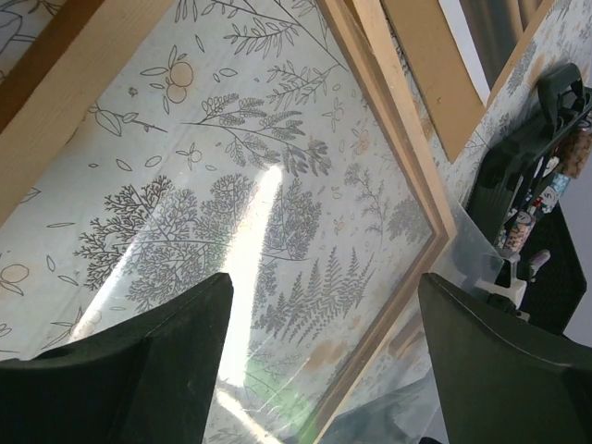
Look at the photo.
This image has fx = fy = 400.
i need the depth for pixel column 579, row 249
86.1 cm
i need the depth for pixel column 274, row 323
30.3 cm
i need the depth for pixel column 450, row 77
30.5 cm
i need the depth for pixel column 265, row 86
19.3 cm
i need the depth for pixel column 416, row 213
40.0 cm
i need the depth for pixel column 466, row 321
9.4 cm
